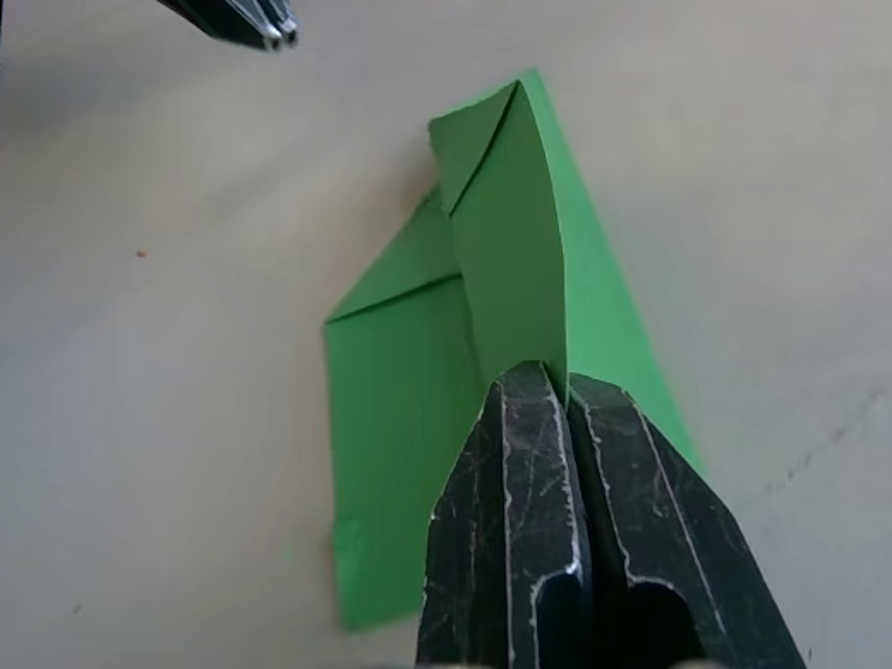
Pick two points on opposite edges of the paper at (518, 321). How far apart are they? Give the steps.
Actual size ≈ 6.9 cm
Opposite edges: (331, 399), (622, 279)
Size in pixels = √((622 - 331)² + (399 - 279)²) = 315 px
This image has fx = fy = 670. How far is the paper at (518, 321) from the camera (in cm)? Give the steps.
Depth = focal length × actual size / size in pixels = 670 × 6.9 / 315 = 14.7 cm
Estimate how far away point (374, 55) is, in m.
0.218
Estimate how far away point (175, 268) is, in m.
0.186
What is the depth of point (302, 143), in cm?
20.3
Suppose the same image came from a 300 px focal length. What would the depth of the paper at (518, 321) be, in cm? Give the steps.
Depth = focal length × actual size / size in pixels = 300 × 6.9 / 315 = 6.6 cm
